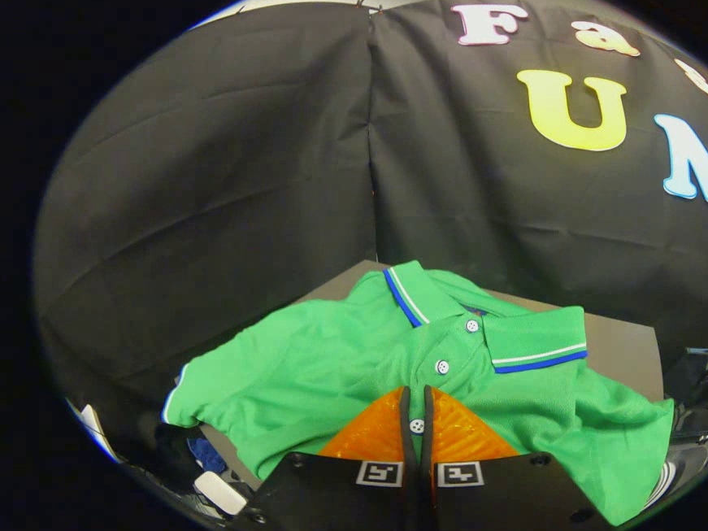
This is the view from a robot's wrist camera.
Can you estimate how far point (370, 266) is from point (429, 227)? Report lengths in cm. 49.1 cm
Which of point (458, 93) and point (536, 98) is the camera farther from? point (458, 93)
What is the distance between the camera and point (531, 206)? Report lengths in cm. 59.3 cm
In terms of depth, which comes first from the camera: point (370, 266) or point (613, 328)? point (613, 328)
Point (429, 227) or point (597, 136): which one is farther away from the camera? point (429, 227)
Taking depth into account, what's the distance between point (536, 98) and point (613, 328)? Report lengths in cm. 73.3 cm
